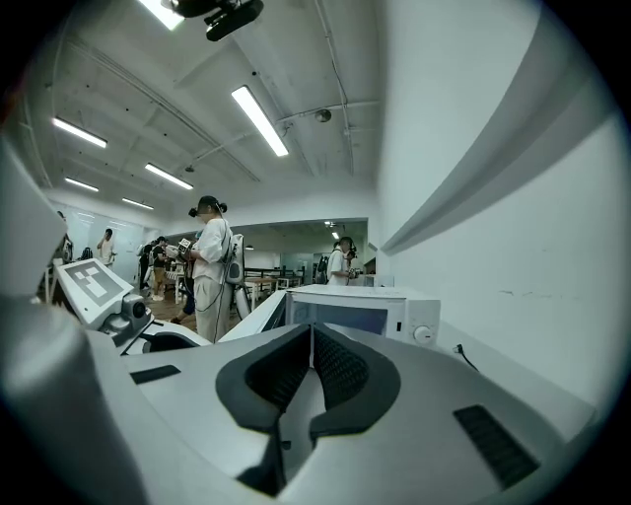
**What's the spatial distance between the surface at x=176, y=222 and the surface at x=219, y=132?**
4.36 m

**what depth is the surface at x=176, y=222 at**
4.45 m

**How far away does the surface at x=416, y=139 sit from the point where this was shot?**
0.71 m

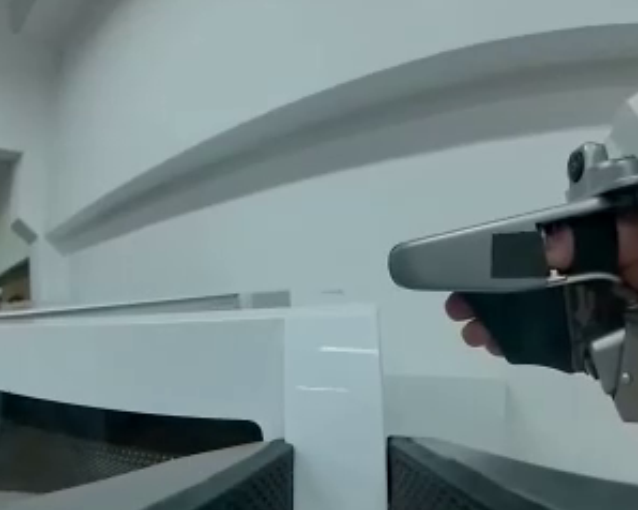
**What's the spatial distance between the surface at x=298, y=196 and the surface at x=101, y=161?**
1.12 m

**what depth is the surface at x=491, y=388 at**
0.67 m

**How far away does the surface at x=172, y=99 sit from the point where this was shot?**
1.10 m

